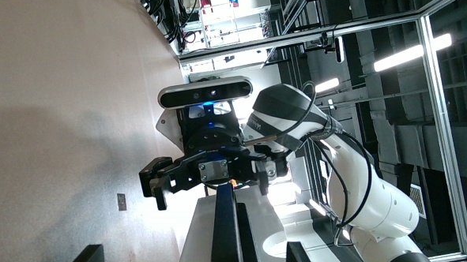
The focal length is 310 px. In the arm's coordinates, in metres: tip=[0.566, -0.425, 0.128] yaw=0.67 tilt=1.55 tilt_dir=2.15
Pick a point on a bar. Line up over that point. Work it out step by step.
Bar: pixel (227, 256)
Going straight down, the gripper lands at: (197, 248)
Gap right in the image ≈ 0.001 m
Gap up in the image ≈ -0.011 m
Image right, in the arm's axes = (cos(yaw), sin(yaw)) = (cos(0.67), sin(0.67)) = (0.784, 0.621)
Image up, in the arm's axes = (-sin(yaw), cos(yaw)) = (-0.621, 0.784)
Move = gap right · image right + gap up · image up = 0.001 · (0.784, 0.621) + (-0.011) · (-0.621, 0.784) = (0.008, -0.008) m
Target = tip + move = (0.566, -0.425) + (0.008, -0.008) = (0.574, -0.433) m
Distance to move = √(0.008² + (-0.008)²) = 0.011 m
Lined up before the move (within 0.02 m)? 0.011 < 0.02, so yes
